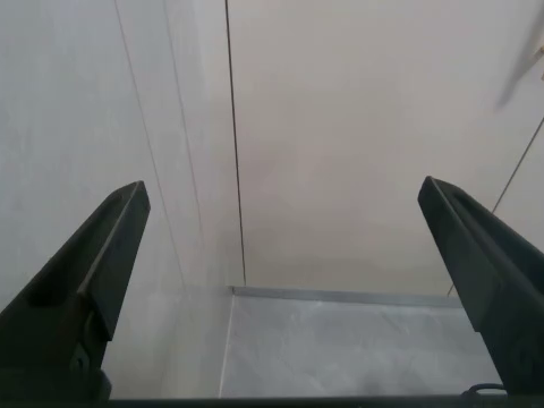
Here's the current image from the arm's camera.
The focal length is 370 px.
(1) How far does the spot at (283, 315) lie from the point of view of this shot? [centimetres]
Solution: About 82 cm
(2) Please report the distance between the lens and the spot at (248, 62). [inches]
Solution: About 22 in
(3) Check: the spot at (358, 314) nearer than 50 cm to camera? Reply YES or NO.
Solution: NO
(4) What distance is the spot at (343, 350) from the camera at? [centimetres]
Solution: About 77 cm
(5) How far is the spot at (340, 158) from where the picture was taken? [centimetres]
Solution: About 69 cm
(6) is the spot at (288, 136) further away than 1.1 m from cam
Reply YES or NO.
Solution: NO
